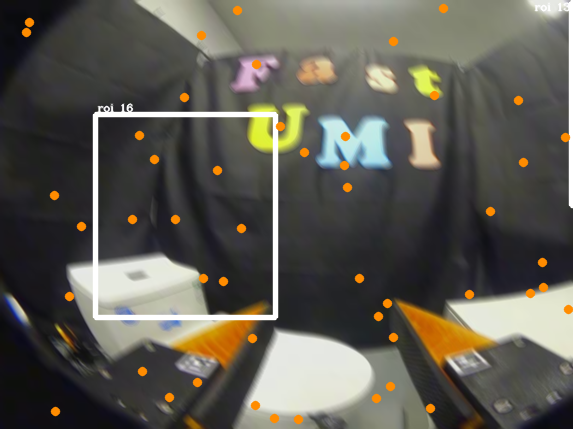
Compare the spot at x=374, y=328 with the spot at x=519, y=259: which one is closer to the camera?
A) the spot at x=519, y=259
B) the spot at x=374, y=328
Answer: A
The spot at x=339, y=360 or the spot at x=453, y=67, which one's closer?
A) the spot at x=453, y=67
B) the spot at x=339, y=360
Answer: B
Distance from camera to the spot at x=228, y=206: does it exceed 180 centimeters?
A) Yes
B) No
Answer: B
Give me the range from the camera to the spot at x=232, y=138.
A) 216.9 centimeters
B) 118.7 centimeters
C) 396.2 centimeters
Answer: B
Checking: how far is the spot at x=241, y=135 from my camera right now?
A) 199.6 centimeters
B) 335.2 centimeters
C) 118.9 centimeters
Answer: C
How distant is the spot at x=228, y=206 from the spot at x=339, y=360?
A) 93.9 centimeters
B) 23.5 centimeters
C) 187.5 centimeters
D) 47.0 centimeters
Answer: A
